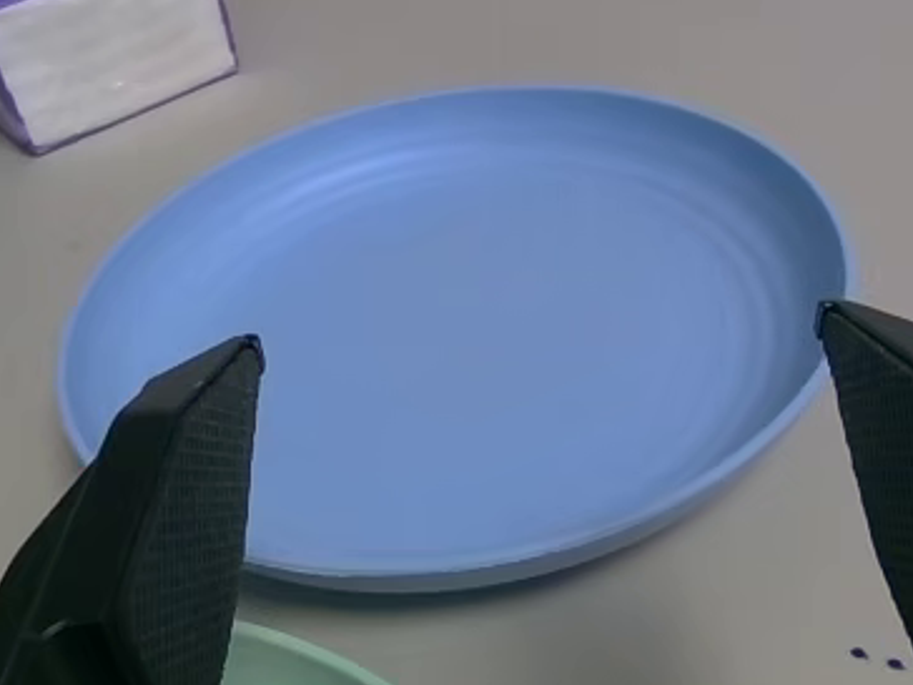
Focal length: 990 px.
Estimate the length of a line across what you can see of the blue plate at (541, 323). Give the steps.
Physical span ≈ 18.6 cm
Edge pixels: (63, 419), (852, 261)
Apparent span = sqrt((852 - 63)^2 + (419 - 261)^2) = 805 px
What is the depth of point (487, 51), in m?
0.410
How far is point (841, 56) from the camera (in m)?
0.365
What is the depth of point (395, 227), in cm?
30.5
